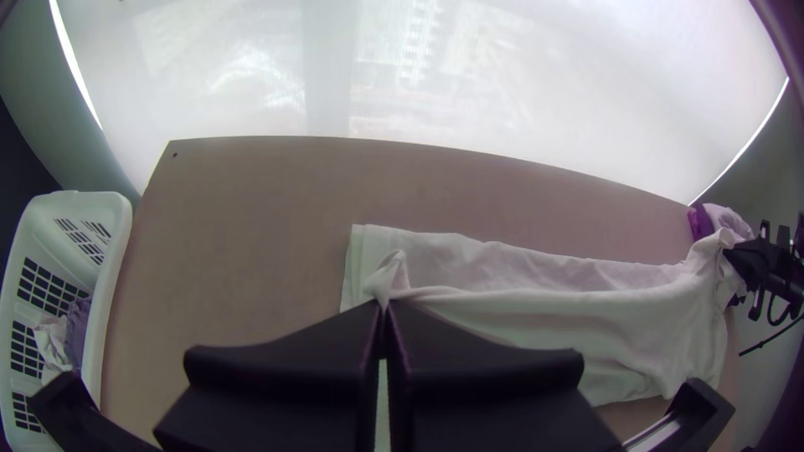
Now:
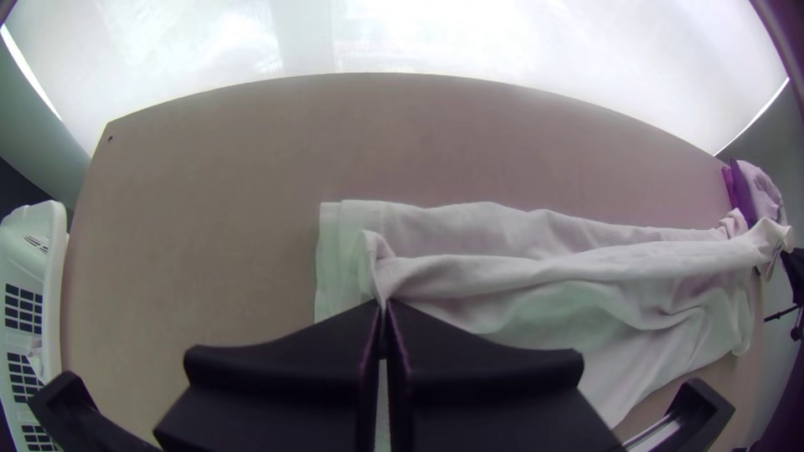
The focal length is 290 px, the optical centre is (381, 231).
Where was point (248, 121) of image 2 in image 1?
[300, 166]
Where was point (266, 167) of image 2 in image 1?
[314, 200]
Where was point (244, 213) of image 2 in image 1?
[299, 228]
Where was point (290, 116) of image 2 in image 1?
[330, 167]
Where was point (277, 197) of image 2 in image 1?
[322, 220]
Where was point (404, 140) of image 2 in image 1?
[406, 192]
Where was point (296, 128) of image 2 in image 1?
[335, 176]
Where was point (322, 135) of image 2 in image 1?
[353, 183]
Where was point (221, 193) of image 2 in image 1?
[281, 213]
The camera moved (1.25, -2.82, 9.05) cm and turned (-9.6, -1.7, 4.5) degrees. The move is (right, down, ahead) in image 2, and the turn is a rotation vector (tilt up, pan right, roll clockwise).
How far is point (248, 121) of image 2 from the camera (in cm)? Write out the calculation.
In image 1: (300, 166)
Lens distortion: too large to triangulate
Depth ≈ 17.6 cm
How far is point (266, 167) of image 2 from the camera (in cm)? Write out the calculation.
In image 1: (314, 200)
Lens distortion: too large to triangulate
Depth ≈ 16.5 cm
